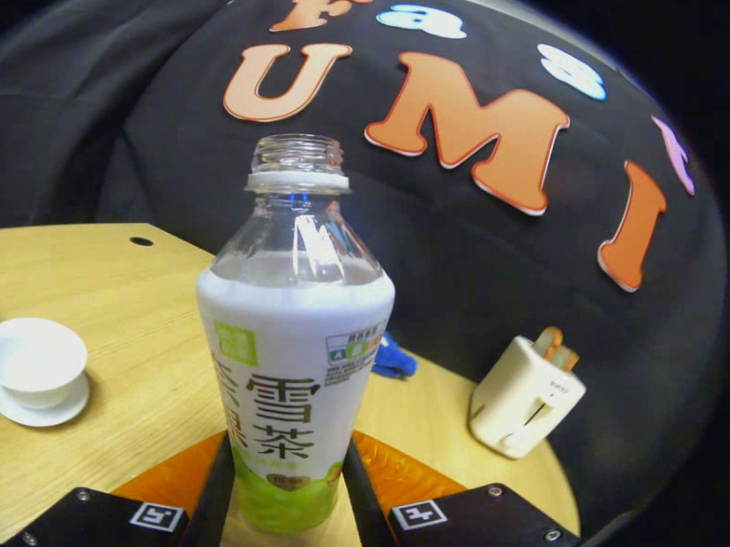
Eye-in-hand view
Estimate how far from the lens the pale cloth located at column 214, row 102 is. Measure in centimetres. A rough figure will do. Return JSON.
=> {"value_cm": null}
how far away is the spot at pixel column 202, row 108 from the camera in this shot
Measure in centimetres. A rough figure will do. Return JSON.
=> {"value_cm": 54}
